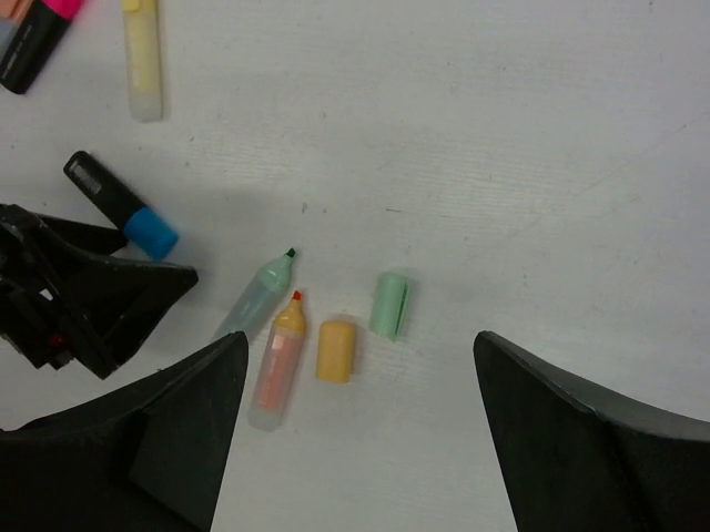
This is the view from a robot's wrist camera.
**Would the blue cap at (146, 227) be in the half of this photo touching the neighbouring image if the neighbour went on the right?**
no

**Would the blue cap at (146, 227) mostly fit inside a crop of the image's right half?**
no

